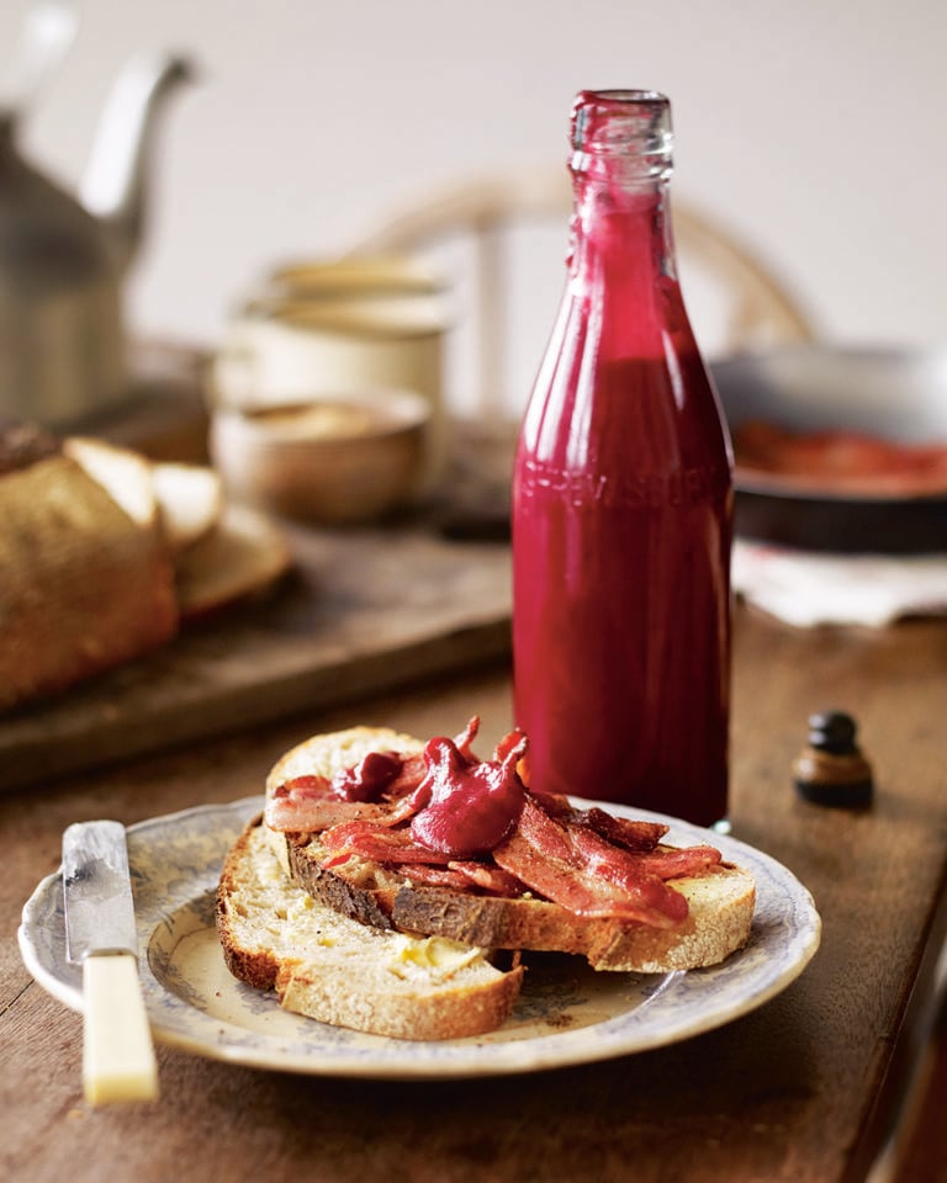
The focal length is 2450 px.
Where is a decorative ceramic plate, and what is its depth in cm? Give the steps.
Pixel: (302, 1044)
Opposite edges: (25, 951), (783, 988)
Span in the image = sqrt((783 - 25)**2 + (988 - 951)**2) = 759 px
True span ~ 21.8 cm
Depth = focal length * true span / span in the image = 2450 * 21.8 / 759 = 70.4 cm
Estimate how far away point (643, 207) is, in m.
0.79
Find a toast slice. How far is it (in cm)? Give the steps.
Pixel: (500, 912)
Opposite edges: (270, 831), (736, 949)
Span in the image = sqrt((736 - 270)**2 + (949 - 831)**2) = 481 px
True span ~ 13.8 cm
Depth = focal length * true span / span in the image = 2450 * 13.8 / 481 = 70.3 cm
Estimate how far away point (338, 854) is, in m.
0.72
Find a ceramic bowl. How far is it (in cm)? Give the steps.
Pixel: (326, 455)
Opposite edges: (212, 460), (424, 450)
Span in the image = sqrt((424 - 212)**2 + (460 - 450)**2) = 212 px
True span ~ 10.8 cm
Depth = focal length * true span / span in the image = 2450 * 10.8 / 212 = 124.8 cm
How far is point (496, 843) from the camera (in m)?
0.71
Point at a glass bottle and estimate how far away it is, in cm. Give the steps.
Pixel: (622, 499)
Opposite edges: (617, 90), (627, 800)
Span in the image = sqrt((627 - 617)**2 + (800 - 90)**2) = 710 px
True span ~ 23.6 cm
Depth = focal length * true span / span in the image = 2450 * 23.6 / 710 = 81.4 cm
